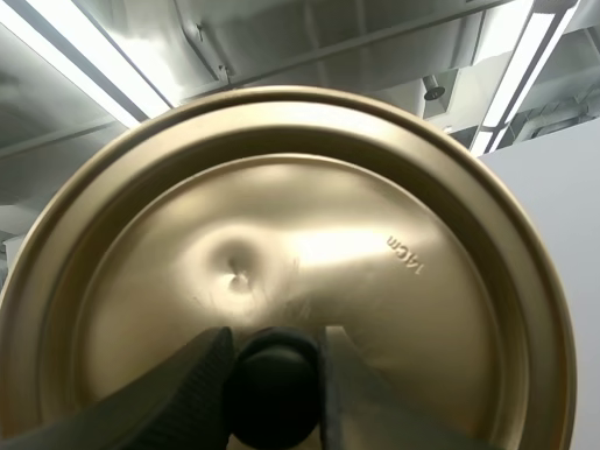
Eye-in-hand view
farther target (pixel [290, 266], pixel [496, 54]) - pixel [496, 54]
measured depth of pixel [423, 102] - 3.00 meters
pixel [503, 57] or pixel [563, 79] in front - pixel [503, 57]
